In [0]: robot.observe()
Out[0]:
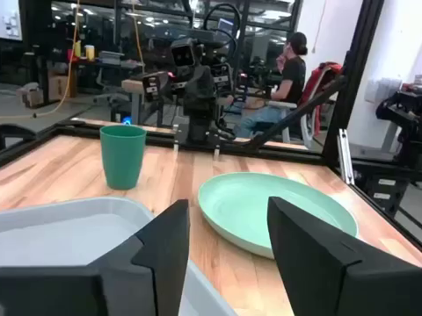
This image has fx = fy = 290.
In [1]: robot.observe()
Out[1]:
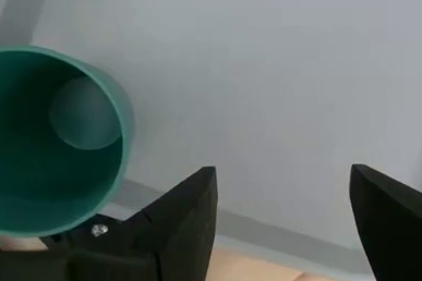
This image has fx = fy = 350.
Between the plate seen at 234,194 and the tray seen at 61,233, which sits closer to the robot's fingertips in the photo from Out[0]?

The tray

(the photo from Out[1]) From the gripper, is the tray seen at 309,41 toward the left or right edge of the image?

Right

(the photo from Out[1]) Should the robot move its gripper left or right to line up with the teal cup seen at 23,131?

Left

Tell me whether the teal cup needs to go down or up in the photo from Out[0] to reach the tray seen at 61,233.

Down

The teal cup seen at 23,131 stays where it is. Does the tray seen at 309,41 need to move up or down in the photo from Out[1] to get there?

Down

